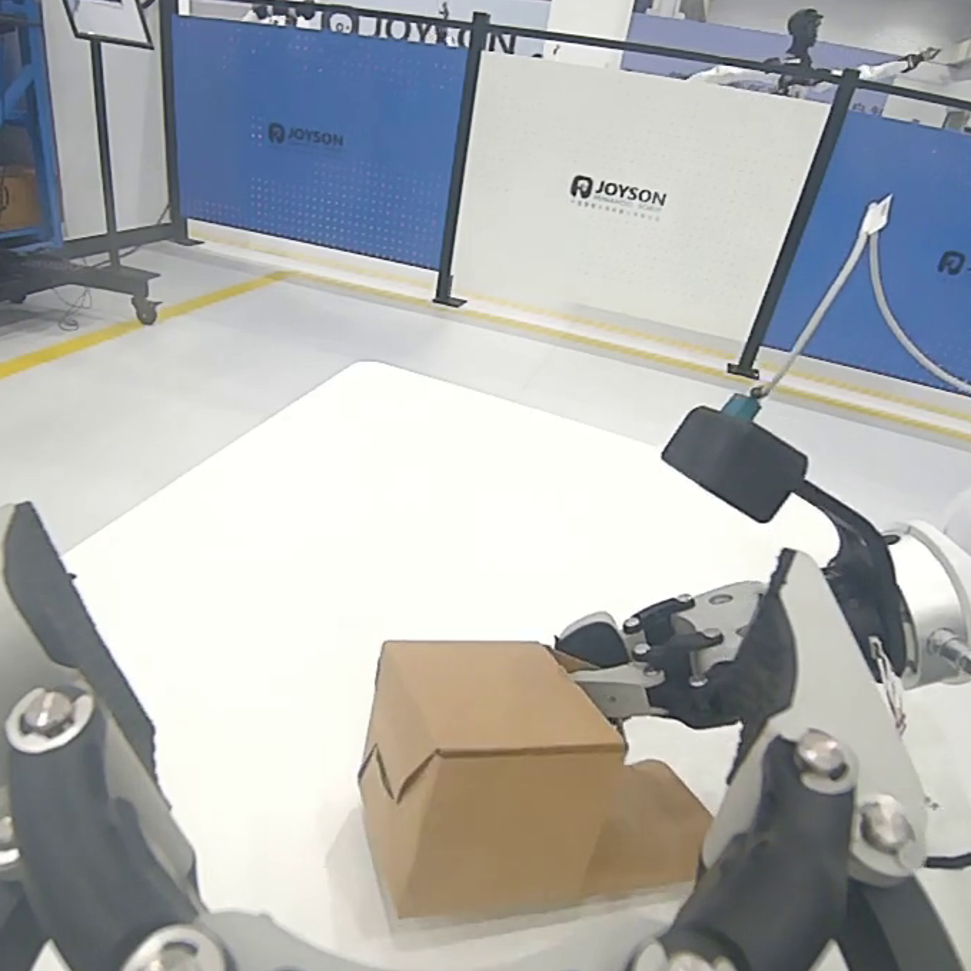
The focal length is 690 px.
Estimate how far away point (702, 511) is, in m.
0.665
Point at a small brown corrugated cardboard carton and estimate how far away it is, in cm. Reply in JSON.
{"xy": [504, 794], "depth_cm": 26.6}
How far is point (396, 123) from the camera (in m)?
3.004
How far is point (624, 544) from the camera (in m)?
0.593
